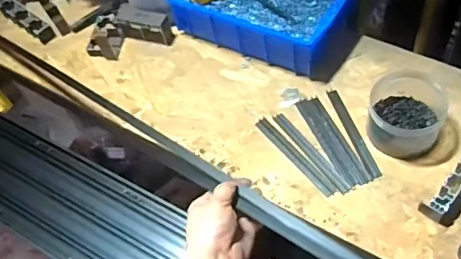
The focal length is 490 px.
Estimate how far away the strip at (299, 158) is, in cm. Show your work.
Opposite edges: (259, 119), (334, 194)
True size ≈ 16.8 cm
Size in the image = √((334 − 259)² + (194 − 119)²) = 106 px
Depth = focal length × true size / size in the image = 490 × 16.8 / 106 = 77.7 cm
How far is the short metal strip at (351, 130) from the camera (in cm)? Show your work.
Opposite edges: (333, 90), (375, 179)
True size ≈ 16.0 cm
Size in the image = √((375 − 333)² + (179 − 90)²) = 98 px
Depth = focal length × true size / size in the image = 490 × 16.0 / 98 = 80.0 cm
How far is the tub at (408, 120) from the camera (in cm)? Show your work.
Opposite edges: (407, 70), (408, 160)
True size ≈ 14.0 cm
Size in the image = √((408 − 407)² + (160 − 70)²) = 90 px
Depth = focal length × true size / size in the image = 490 × 14.0 / 90 = 76.2 cm
